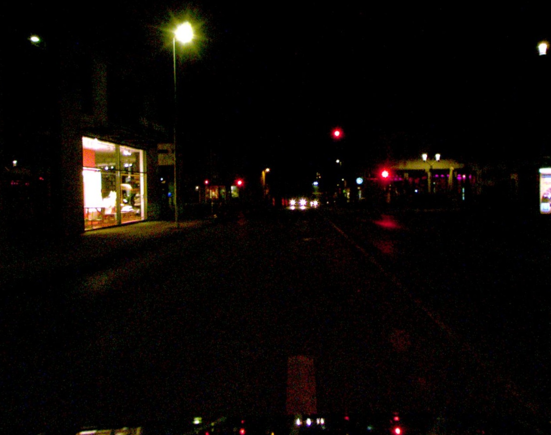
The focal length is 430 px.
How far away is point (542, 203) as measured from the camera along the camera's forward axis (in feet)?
55.9

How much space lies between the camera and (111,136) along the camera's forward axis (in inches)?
654

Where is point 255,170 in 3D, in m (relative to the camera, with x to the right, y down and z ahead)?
(-2.52, -6.46, 58.68)

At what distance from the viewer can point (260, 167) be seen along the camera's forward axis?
64180 millimetres

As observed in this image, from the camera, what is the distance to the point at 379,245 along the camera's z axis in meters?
12.6

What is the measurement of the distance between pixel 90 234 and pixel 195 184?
37.9 meters

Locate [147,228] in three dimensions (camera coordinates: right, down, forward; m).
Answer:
(-5.48, 0.43, 19.00)

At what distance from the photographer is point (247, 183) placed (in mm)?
52746

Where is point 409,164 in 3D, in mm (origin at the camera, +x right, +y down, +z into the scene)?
(12100, -4810, 37647)

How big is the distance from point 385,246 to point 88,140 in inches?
489

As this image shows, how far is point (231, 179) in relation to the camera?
53326mm

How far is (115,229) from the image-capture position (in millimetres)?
18188

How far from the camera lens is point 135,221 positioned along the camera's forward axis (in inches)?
840

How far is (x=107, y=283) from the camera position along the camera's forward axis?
839cm
